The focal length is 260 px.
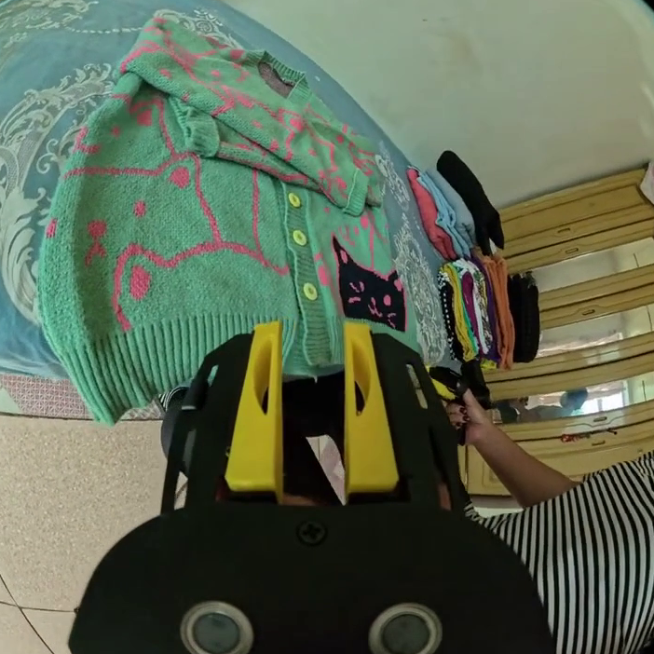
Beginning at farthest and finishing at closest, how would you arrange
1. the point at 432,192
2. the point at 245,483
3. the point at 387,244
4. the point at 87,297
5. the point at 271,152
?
1. the point at 432,192
2. the point at 387,244
3. the point at 271,152
4. the point at 87,297
5. the point at 245,483

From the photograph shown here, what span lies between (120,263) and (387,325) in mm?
468

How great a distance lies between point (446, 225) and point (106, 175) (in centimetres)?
110.3

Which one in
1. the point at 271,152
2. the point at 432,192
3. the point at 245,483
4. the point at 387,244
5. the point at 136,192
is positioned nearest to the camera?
the point at 245,483

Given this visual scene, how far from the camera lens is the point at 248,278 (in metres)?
0.305

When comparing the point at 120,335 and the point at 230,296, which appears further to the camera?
the point at 230,296

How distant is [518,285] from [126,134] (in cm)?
155.3

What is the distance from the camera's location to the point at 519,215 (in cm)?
148.0

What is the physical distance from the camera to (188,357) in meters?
0.236

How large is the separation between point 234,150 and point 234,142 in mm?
35

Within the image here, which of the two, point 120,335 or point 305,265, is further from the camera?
point 305,265

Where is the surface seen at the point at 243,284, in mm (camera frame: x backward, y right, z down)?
(-298, -98, -51)

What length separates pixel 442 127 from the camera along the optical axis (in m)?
1.004

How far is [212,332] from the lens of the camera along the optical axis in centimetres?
25.6

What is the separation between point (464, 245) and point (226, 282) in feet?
3.815

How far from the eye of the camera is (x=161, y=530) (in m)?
0.040

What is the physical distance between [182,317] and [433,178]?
1.247 meters

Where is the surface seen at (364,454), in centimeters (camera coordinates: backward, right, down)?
(-6.8, 1.1, 3.6)

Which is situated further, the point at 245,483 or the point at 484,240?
the point at 484,240

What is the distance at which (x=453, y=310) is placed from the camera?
3.192 feet

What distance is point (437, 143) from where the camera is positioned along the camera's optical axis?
3.643ft

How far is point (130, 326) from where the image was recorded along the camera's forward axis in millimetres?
195

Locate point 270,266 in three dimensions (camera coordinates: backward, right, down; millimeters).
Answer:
(-338, -75, -81)
